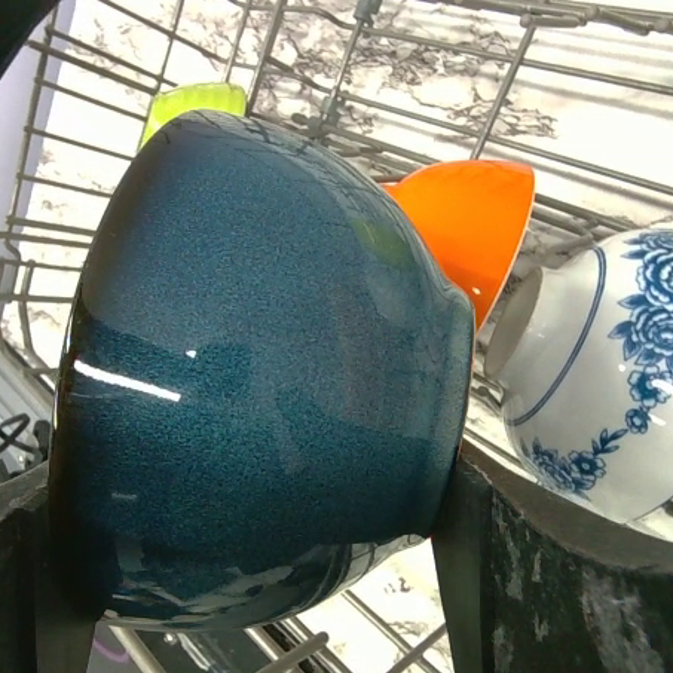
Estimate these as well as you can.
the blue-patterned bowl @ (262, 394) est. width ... 2.9 inches
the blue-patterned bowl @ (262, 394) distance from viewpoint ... 3.6 inches
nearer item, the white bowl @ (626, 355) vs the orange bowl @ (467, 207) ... the white bowl
